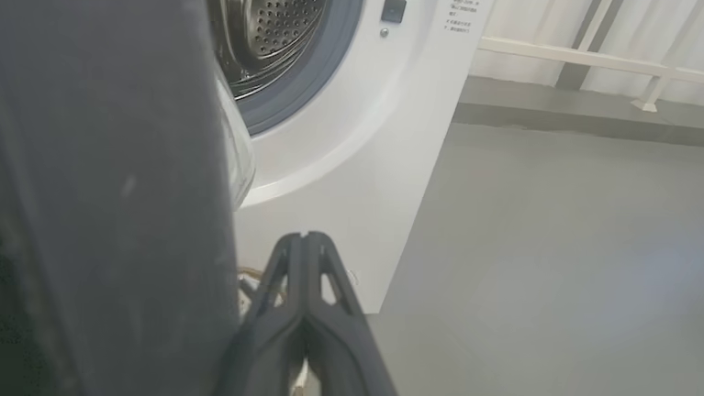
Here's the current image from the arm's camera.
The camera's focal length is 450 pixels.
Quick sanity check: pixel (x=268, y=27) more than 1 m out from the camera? nope
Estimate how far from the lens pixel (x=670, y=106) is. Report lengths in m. roughly 1.65 m
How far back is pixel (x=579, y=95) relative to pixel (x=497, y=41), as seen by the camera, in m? roughly 0.31 m
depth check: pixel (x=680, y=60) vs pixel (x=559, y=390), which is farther pixel (x=680, y=60)
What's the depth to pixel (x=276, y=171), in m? roughly 0.50 m
